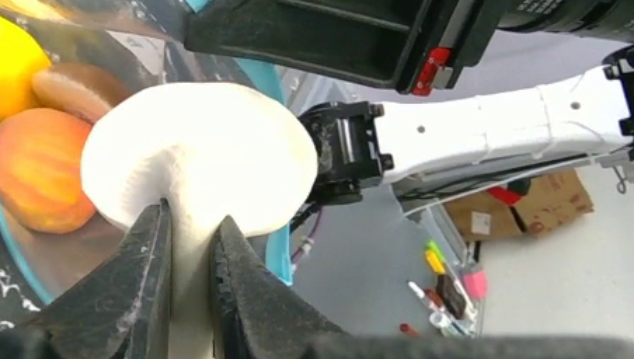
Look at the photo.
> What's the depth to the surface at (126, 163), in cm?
~14.3 cm
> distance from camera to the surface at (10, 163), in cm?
~30.0 cm
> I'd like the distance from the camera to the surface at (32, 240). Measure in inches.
~12.0 in
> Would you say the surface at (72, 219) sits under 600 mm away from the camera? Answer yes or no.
Yes
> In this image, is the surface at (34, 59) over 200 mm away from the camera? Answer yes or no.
Yes
